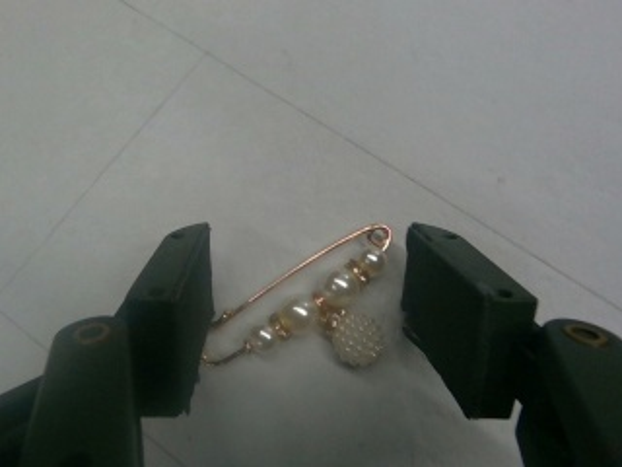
The distance from the camera to the spot at x=26, y=207 is 11.0 centimetres.
In this photo, of the white table located at x=492, y=117 and the pearl brooch pin located at x=311, y=310, the one closer to the camera is the pearl brooch pin.
The spot at x=523, y=203 sits 12.3 centimetres from the camera.
Going straight from the white table located at x=492, y=117 to the pearl brooch pin located at x=311, y=310 covers 7.8 centimetres.
The spot at x=179, y=125 sits 11.9 centimetres from the camera.
The distance from the camera to the spot at x=203, y=181 is 11.6 centimetres.
The image puts the spot at x=45, y=88 at a depth of 11.8 centimetres.
